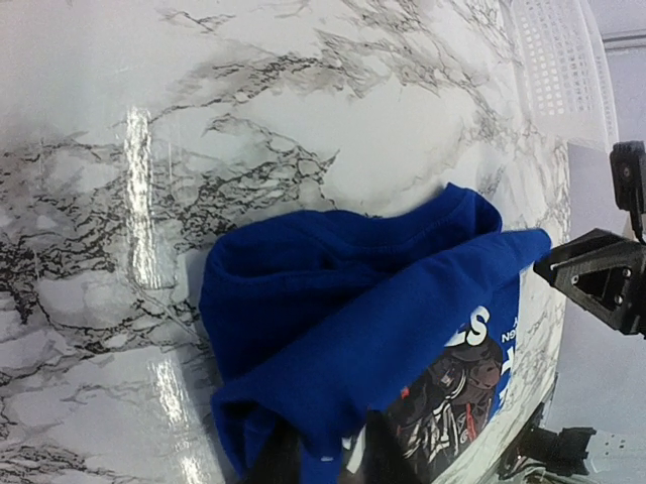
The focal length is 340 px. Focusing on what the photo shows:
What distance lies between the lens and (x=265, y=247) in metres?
0.147

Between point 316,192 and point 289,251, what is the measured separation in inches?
1.49

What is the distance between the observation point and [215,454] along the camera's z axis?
144 millimetres

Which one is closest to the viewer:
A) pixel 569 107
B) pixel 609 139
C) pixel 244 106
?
pixel 244 106

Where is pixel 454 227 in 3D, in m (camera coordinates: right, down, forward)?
(0.085, -0.015, 0.221)

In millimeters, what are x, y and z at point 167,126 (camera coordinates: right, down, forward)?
(-66, -50, 122)

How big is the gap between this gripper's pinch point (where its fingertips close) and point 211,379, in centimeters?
7.4

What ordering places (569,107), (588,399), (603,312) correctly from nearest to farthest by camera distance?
(603,312) → (569,107) → (588,399)

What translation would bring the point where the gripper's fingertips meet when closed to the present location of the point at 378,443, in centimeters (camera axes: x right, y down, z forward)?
(1.1, -0.6, -2.0)

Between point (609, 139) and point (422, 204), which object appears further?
point (609, 139)

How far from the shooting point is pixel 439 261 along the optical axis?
158mm

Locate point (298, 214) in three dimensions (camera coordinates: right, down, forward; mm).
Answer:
(-15, -17, 163)

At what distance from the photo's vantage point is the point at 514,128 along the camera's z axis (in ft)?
1.102

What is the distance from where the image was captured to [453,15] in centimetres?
25.1

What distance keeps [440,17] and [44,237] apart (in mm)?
315

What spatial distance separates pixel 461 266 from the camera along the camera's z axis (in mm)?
161

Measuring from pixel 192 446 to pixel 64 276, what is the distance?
0.320 ft

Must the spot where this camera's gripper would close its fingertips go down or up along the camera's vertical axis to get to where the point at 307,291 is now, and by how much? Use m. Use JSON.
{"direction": "up", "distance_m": 0.034}

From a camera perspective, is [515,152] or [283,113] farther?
[515,152]

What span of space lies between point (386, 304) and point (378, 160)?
0.101 meters

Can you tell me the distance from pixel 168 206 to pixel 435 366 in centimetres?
16.9

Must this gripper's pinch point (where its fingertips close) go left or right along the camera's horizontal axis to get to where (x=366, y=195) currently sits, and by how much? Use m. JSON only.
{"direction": "right", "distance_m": 0.021}

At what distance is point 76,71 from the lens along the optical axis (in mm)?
95

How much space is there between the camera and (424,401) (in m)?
0.182

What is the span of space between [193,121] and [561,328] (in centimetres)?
72.6

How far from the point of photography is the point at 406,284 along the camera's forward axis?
5.56 inches

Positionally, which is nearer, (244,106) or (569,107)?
(244,106)
